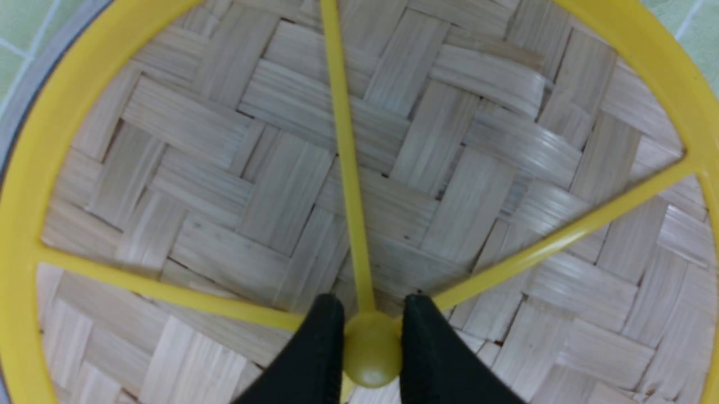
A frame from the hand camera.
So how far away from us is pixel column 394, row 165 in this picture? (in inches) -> It's about 5.2 in away.
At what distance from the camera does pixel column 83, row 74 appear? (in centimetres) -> Roughly 13.5 cm.
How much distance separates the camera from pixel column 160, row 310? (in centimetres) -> It's 13.4 cm away.
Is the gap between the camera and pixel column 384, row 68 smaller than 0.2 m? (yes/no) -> yes
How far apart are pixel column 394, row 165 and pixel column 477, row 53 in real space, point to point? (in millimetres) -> It's about 36 mm.
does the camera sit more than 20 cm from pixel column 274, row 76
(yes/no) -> no
